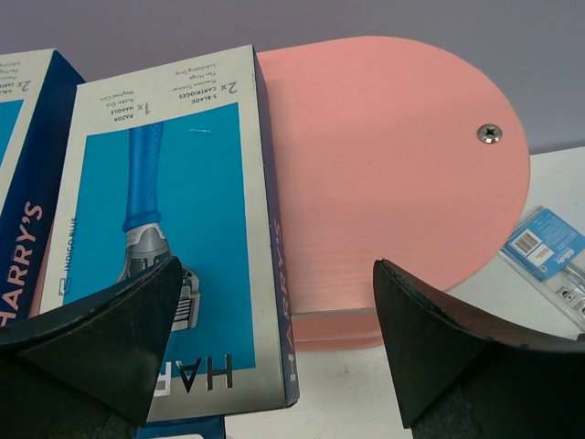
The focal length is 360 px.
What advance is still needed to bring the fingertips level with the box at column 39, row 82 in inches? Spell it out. five inches
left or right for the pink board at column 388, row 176 right
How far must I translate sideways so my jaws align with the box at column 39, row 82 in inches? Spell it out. six inches left
